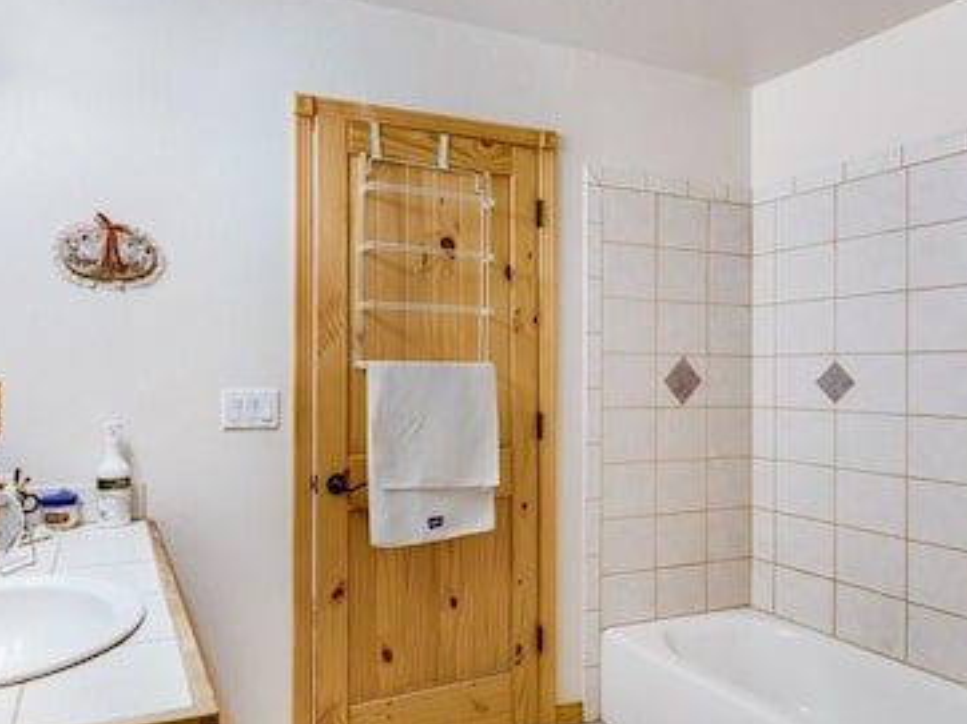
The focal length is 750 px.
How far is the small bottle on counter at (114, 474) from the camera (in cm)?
190.3
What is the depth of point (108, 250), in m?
1.981
